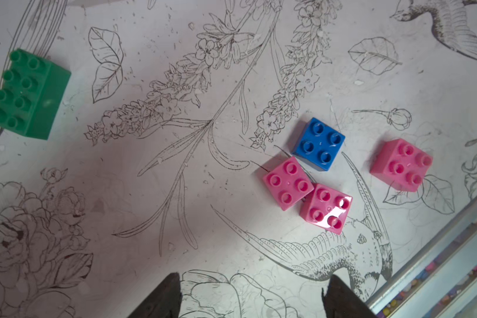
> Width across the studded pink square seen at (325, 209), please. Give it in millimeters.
38
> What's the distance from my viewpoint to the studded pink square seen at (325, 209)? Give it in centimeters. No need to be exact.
17
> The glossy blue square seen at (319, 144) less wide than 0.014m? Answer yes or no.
No
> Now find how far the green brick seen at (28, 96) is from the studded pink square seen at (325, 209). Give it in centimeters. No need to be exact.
26
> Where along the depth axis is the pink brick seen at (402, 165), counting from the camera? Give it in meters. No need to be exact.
0.16
